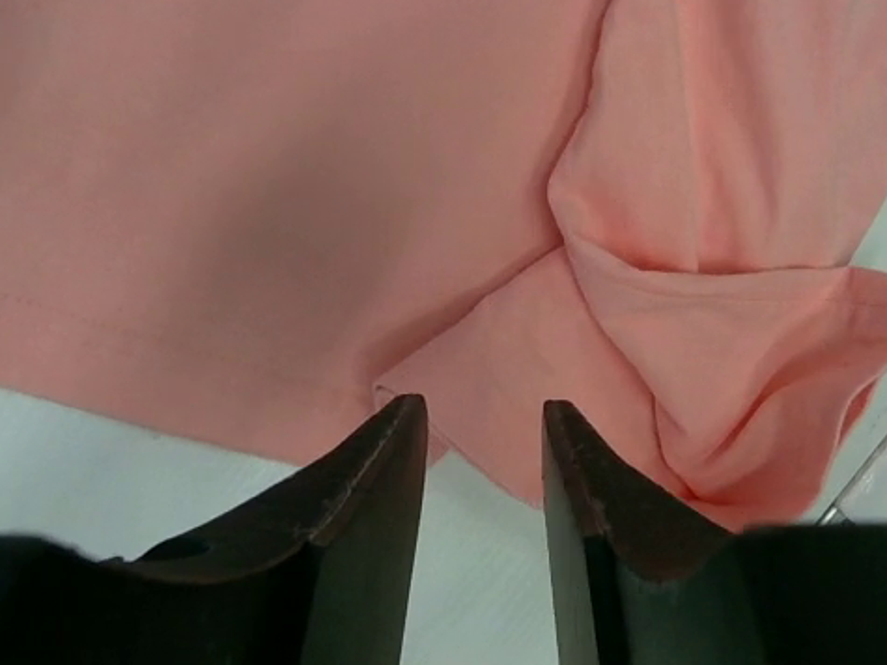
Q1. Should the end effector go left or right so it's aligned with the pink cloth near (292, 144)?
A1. left

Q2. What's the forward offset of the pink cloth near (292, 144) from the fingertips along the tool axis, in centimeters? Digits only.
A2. 8.9

